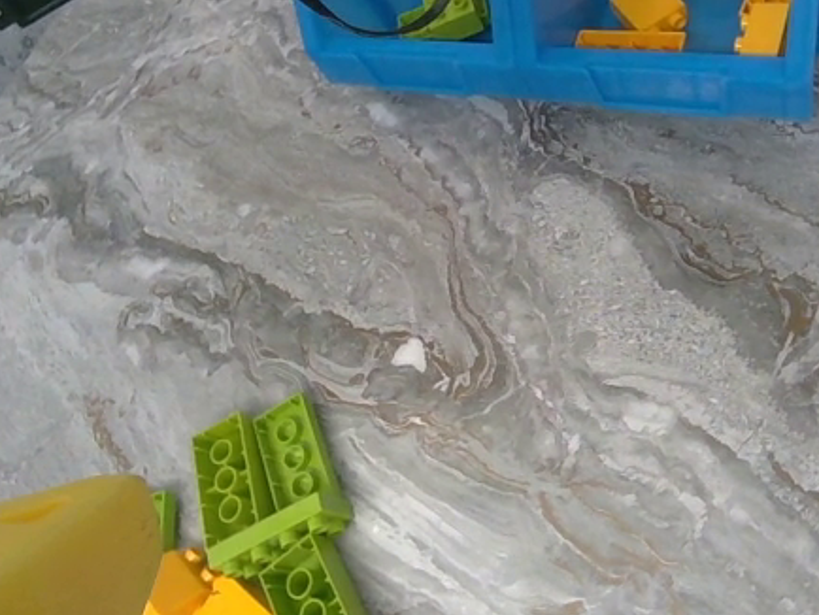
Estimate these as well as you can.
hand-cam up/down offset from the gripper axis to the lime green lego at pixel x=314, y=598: down: 225 mm
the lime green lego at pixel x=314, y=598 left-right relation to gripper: left
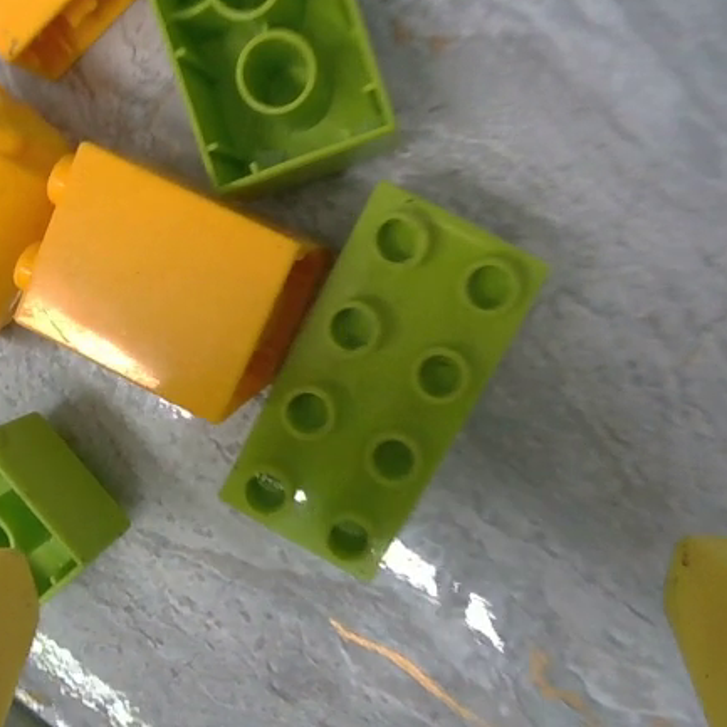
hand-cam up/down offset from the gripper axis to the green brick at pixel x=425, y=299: up: 30 mm
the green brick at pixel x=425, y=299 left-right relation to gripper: right
